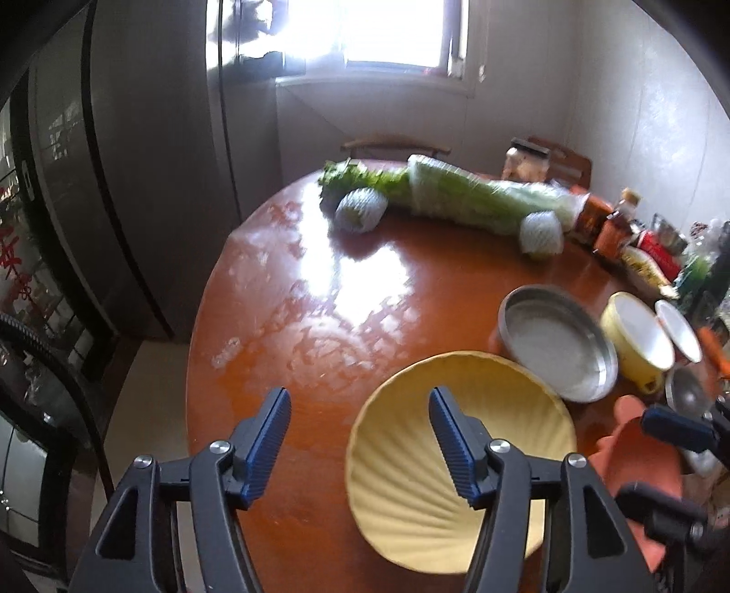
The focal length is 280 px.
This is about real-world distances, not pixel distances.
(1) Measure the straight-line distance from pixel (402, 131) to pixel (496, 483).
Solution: 138.1cm
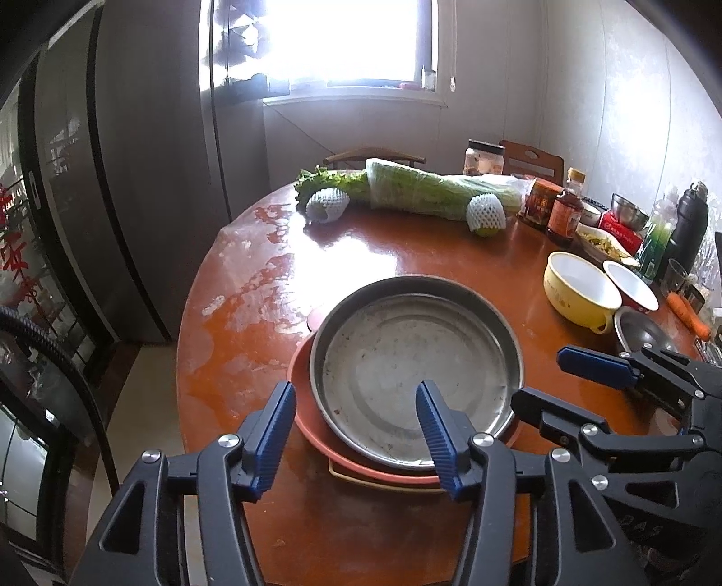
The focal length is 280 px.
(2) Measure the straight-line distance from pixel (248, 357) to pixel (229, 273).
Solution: 14.2cm
